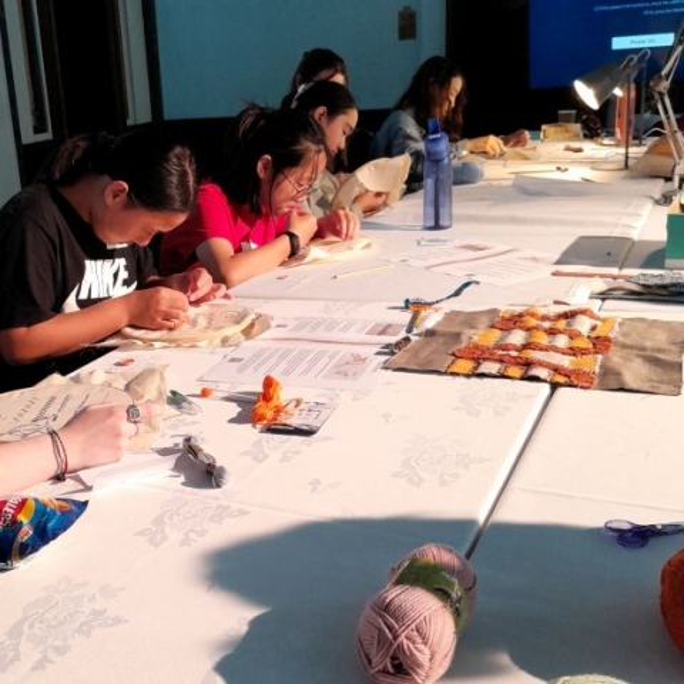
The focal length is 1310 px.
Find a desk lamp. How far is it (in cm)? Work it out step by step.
Position in the image: (613, 86)
Edge pixels: (612, 170), (614, 64)
Span in pixels = sqrt((614 - 612)**2 + (170 - 64)**2) = 106 px
Actual span ~ 30.0 cm
Depth = focal length * actual span / span in pixels = 1310 * 30.0 / 106 = 370.8 cm
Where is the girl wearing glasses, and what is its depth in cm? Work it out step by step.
Position in the image: (257, 200)
Edge pixels: (207, 270), (317, 123)
Span in pixels = sqrt((317 - 207)**2 + (270 - 123)**2) = 184 px
Actual span ~ 45.4 cm
Depth = focal length * actual span / span in pixels = 1310 * 45.4 / 184 = 323.2 cm
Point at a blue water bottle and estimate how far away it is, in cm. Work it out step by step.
Position in the image: (436, 178)
Edge pixels: (436, 118), (438, 230)
Span in pixels = sqrt((438 - 436)**2 + (230 - 118)**2) = 112 px
Actual span ~ 29.3 cm
Depth = focal length * actual span / span in pixels = 1310 * 29.3 / 112 = 342.7 cm
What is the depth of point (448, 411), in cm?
222.4
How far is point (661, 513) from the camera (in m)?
1.953
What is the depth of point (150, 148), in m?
2.725
